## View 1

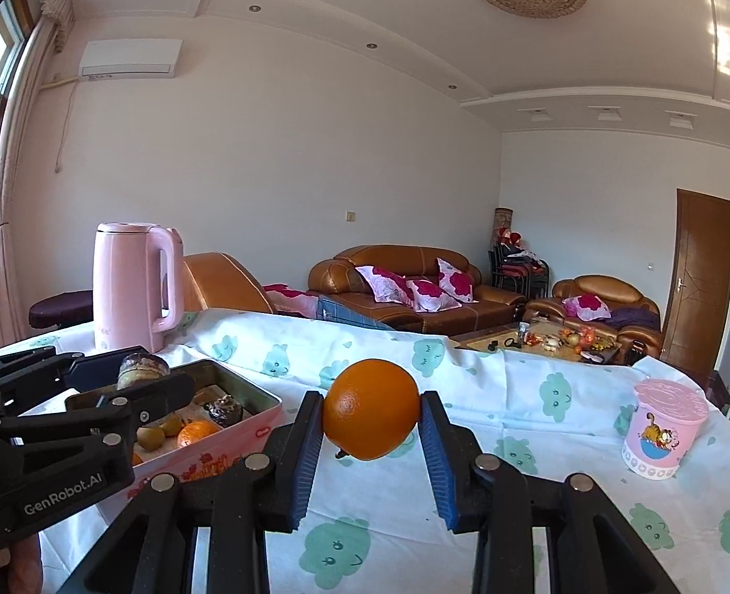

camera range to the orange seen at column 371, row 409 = 0.10 metres.
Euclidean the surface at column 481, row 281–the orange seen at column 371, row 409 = 3.73 metres.
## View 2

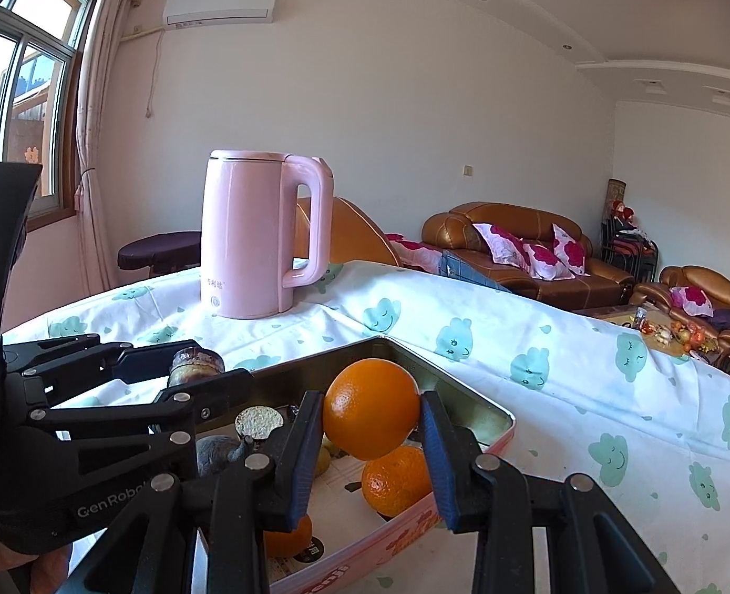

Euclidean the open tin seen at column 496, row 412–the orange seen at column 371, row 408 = 0.14 metres.
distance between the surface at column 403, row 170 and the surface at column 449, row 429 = 2.47 metres.
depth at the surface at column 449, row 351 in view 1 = 0.41 metres.
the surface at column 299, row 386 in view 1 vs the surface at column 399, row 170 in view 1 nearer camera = The surface at column 299, row 386 in view 1.
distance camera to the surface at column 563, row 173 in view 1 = 3.47 metres.
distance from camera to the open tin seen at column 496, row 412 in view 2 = 0.20 metres.
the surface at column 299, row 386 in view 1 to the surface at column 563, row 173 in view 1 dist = 4.45 metres.
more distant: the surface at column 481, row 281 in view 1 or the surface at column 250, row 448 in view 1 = The surface at column 481, row 281 in view 1.
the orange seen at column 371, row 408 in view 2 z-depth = 0.10 metres.
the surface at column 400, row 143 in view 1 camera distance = 3.04 metres.
